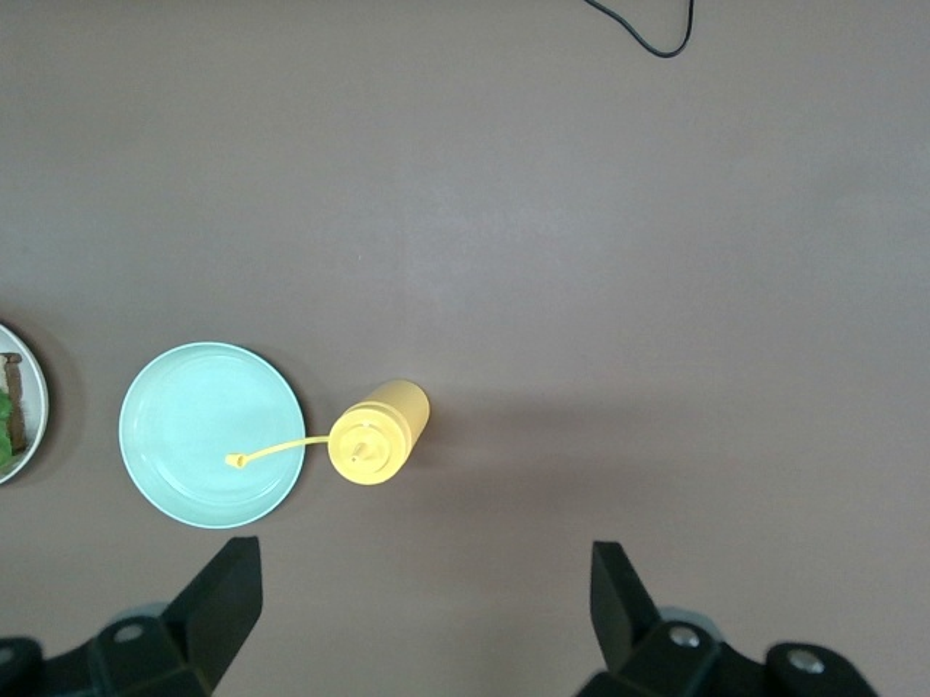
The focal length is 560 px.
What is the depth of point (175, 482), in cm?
60.4
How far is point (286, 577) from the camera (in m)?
0.621
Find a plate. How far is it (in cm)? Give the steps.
Pixel: (208, 400)
Opposite edges: (212, 343), (212, 527)
Apparent span = 527 − 343 = 184 px
True span ≈ 19.6 cm
Depth = focal length × true span / apparent span = 560 × 19.6 / 184 = 59.7 cm
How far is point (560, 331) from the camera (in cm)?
59.0
